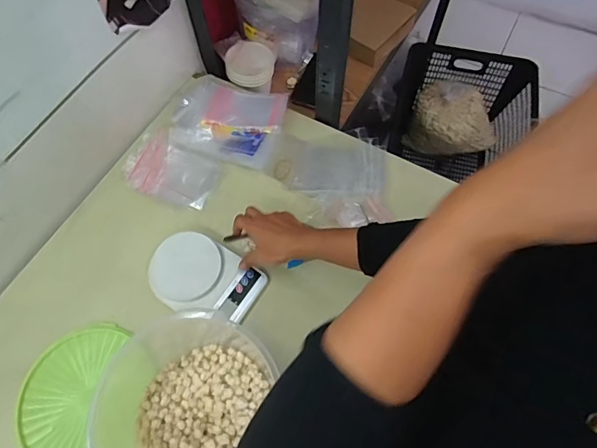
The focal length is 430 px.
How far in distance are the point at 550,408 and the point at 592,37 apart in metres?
2.289

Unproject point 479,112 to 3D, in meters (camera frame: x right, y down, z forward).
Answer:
(0.625, -0.391, 1.508)

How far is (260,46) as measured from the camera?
933 mm

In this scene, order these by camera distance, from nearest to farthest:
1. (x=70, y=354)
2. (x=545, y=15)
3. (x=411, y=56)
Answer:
(x=70, y=354) < (x=411, y=56) < (x=545, y=15)

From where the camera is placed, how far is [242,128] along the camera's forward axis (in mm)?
809

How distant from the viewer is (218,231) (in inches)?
30.14

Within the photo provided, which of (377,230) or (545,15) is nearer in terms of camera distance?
(377,230)

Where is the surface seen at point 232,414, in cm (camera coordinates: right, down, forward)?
(-8.7, 24.6, 56.4)

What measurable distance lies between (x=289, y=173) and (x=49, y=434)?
568 millimetres

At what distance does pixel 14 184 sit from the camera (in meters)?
0.677

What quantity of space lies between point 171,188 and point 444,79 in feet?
4.126

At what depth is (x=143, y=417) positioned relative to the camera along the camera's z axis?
56.1cm

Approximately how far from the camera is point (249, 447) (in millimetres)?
246

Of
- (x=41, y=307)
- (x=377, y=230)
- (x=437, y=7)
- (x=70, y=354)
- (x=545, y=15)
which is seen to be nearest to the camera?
(x=377, y=230)

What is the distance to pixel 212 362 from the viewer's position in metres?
0.599

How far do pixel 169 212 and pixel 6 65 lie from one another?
0.333 m

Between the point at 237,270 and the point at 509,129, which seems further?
the point at 509,129

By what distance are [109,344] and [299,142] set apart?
0.484 m

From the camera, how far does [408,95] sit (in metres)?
1.686

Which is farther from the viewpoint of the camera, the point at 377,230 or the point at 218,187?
the point at 218,187

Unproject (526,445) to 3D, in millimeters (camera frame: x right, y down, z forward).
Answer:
(120, 117, 238)

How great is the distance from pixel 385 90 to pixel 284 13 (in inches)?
32.88

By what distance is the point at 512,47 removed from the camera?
6.983 ft
